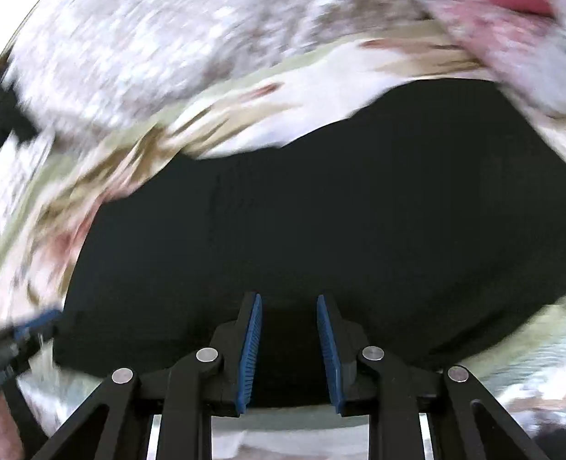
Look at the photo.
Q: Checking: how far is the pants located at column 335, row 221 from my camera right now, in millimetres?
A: 159 mm
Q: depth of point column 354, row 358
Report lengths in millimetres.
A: 74 mm
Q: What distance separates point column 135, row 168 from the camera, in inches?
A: 14.7 in
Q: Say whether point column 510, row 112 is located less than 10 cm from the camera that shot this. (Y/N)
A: N
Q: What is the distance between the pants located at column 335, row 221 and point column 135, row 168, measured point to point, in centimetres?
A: 34.1 cm
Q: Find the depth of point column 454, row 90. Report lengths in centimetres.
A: 16.7 cm
